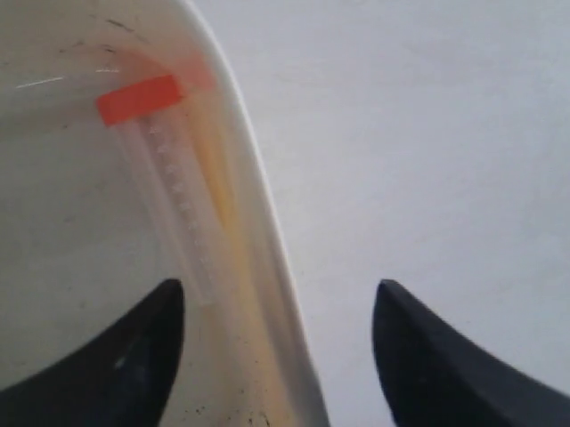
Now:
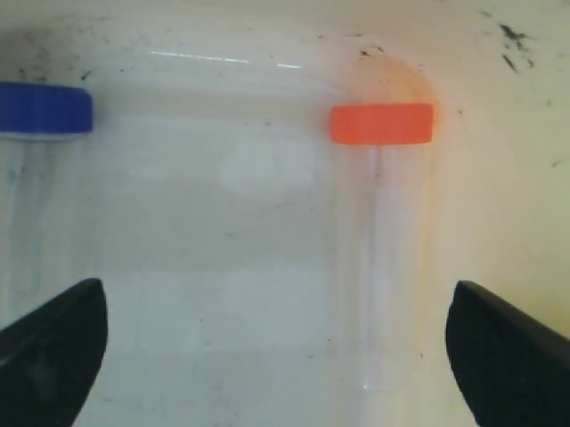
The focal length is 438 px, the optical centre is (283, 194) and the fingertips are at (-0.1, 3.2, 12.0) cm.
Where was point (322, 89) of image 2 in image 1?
[106, 82]
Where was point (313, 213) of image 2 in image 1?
[128, 184]
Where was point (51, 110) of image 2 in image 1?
out of view
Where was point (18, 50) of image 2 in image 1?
out of view
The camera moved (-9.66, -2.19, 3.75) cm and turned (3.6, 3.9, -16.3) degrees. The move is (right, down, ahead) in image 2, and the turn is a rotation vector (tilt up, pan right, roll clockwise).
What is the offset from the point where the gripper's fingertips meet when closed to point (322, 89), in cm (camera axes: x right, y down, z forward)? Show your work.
In image 1: (106, 82)
Lens distortion: small
Corrected for the turn = (106, 82) rotated by (-3.6, -3.9, 16.3) degrees = (110, 58)
Disparity in x = 110 - 322 = -212 px
Pixels from centre = 110 - 283 = -173 px
Depth = (focal length * move right - pixels from centre * move ahead) / disparity = (438 * (-9.66) - (-173) * 3.75) / (-212) = (-4231.08 - (-648.75)) / (-212) = -3582.33 / (-212) = 16.9 cm
Right of the camera = (x - centre x) * depth / focal length = (322 - 283) * 16.9 / 438 = 1.5 cm
Down from the camera = (y - centre y) * depth / focal length = (89 - 194) * 16.9 / 438 = -4.1 cm
Offset = (right, down, depth) - fingertips = (1.5, -4.1, 16.9) - (-0.1, 3.2, 12.0) = (1.6, -7.3, 4.9) cm
Would the fingertips close on that exact spot? no
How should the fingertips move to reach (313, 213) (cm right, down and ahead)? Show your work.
In image 1: (128, 184)
Lens distortion: small
Corrected for the turn = (128, 184) rotated by (-3.6, -3.9, 16.3) degrees = (100, 163)
Disparity in x = 100 - 313 = -213 px
Pixels from centre = 100 - 283 = -183 px
Depth = (focal length * move right - pixels from centre * move ahead) / disparity = (438 * (-9.66) - (-183) * 3.75) / (-213) = (-4231.08 - (-686.25)) / (-213) = -3544.83 / (-213) = 16.6 cm
Right of the camera = (x - centre x) * depth / focal length = (313 - 283) * 16.6 / 438 = 1.1 cm
Down from the camera = (y - centre y) * depth / focal length = (213 - 194) * 16.6 / 438 = 0.7 cm
Offset = (right, down, depth) - fingertips = (1.1, 0.7, 16.6) - (-0.1, 3.2, 12.0) = (1.2, -2.5, 4.6) cm
Would the fingertips close on that exact spot? no
